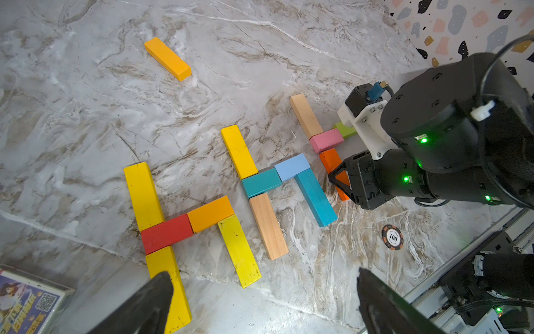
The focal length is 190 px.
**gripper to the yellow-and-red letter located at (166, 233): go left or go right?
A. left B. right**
A

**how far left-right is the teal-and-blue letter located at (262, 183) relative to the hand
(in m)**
Left: 0.003 meters.

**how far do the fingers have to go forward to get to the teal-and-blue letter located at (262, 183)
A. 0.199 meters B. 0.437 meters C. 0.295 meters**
A

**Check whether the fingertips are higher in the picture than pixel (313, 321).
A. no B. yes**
B

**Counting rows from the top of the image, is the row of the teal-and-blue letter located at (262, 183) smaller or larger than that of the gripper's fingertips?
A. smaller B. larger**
A

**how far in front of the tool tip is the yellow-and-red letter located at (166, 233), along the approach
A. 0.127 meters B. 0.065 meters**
A

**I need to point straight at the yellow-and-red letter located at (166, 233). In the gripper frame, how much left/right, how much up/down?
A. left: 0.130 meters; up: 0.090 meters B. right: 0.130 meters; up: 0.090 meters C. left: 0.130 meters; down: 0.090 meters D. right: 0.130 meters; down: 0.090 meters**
C

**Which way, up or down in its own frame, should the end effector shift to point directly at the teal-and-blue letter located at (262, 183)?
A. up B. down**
B

